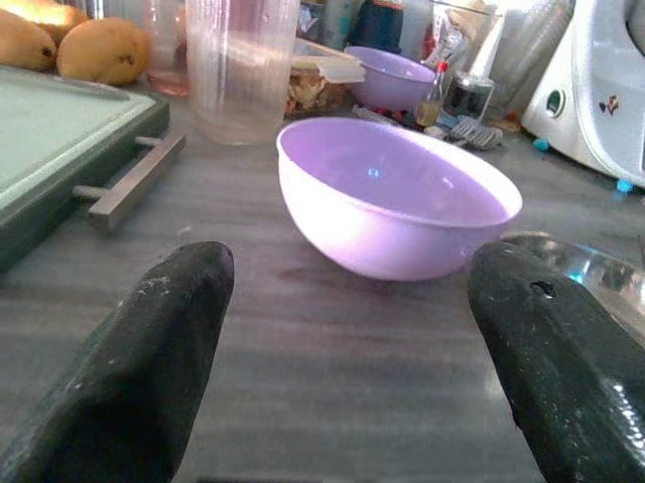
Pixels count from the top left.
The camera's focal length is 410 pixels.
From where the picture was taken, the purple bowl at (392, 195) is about 0.28 m away.
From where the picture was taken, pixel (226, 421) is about 0.15 m away.
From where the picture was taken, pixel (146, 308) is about 0.07 m away.
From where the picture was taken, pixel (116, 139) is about 0.28 m away.
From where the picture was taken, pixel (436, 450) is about 0.16 m away.
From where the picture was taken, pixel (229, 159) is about 0.34 m away.
